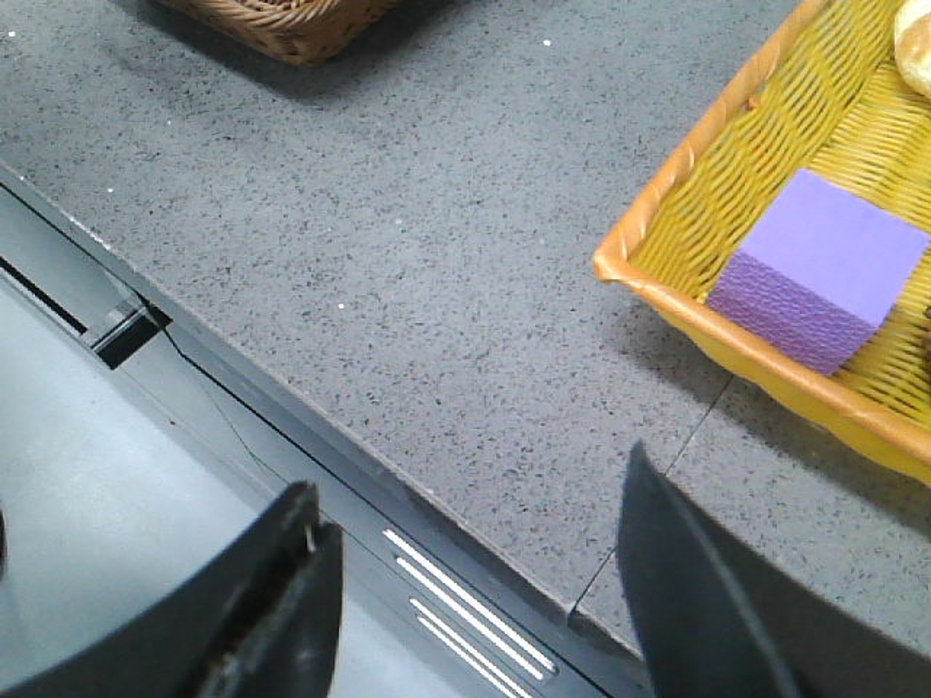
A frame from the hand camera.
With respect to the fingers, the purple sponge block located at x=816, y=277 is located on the right.
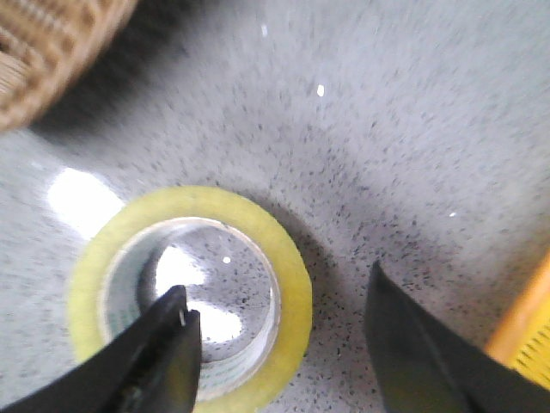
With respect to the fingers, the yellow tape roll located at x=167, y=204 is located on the left.
